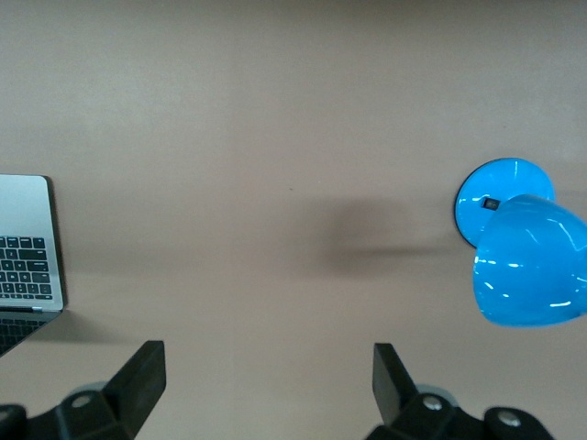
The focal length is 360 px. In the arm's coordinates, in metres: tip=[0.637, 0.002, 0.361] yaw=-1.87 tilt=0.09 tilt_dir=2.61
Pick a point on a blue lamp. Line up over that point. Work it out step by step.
Blue lamp: at (528, 240)
Where the gripper would land: (291, 212)
Error right in the picture: about 0.194 m
Error up in the picture: about 0.018 m, ignoring height (the point only appears below the landing spot because of the viewpoint)
Picture right, in the arm's axes = (cos(yaw), sin(yaw)) = (cos(-1.87), sin(-1.87)) = (-0.295, -0.956)
Picture up, in the arm's axes = (-sin(yaw), cos(yaw)) = (0.956, -0.295)
Move = error right * picture right + error up * picture up = 0.194 * (-0.295, -0.956) + 0.018 * (0.956, -0.295) = (-0.040, -0.191) m
New position = tip + move = (0.637, 0.002) + (-0.040, -0.191) = (0.597, -0.189) m
Distance to move = sqrt((-0.040)^2 + (-0.191)^2) = 0.195 m
Lined up already (within 0.02 m)? 0.195 >= 0.02, so no
